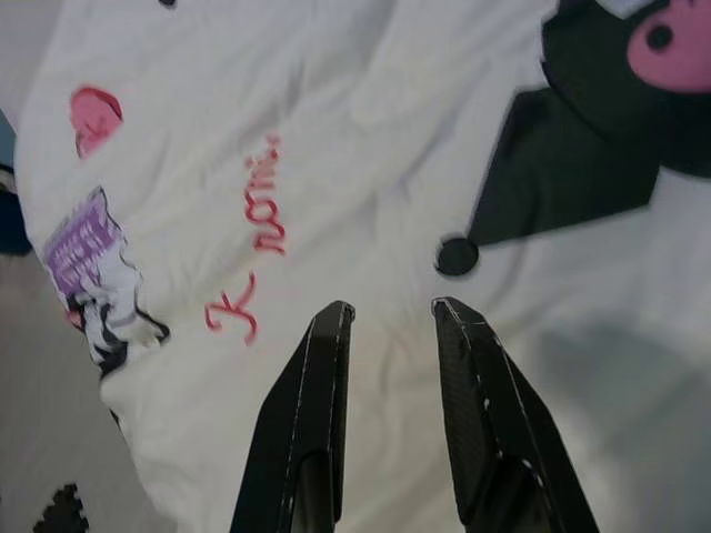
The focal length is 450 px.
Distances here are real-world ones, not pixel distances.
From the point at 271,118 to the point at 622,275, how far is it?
21.2 centimetres

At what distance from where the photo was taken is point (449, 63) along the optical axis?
0.700 feet

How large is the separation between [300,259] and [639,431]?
0.532 feet

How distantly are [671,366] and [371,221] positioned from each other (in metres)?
0.130

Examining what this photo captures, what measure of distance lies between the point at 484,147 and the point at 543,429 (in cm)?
14.5

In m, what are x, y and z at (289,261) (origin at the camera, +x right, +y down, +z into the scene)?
(-0.037, -0.003, 0.243)

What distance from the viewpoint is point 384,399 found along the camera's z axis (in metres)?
0.191

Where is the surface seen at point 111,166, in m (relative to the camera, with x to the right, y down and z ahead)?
(-0.201, -0.081, 0.370)

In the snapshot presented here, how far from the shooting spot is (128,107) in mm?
377

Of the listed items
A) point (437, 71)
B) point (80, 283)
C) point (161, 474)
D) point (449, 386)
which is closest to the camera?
point (449, 386)

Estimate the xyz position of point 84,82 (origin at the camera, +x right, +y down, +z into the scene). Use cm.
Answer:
(-25.4, -17.0, 42.2)

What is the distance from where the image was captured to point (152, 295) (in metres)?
0.307

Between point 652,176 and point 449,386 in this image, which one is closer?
point 449,386

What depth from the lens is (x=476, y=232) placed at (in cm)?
18.6

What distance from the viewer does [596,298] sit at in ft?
0.529

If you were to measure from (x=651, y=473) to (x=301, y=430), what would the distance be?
132 millimetres

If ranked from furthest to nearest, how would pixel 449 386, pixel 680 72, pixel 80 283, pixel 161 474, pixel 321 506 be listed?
pixel 80 283
pixel 161 474
pixel 680 72
pixel 449 386
pixel 321 506

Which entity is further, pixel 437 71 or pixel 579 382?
pixel 437 71

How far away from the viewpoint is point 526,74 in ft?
0.620

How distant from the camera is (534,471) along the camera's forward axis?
64mm

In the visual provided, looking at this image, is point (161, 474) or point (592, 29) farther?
point (161, 474)

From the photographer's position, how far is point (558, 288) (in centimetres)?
16.6

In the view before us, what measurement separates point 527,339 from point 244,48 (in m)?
0.271
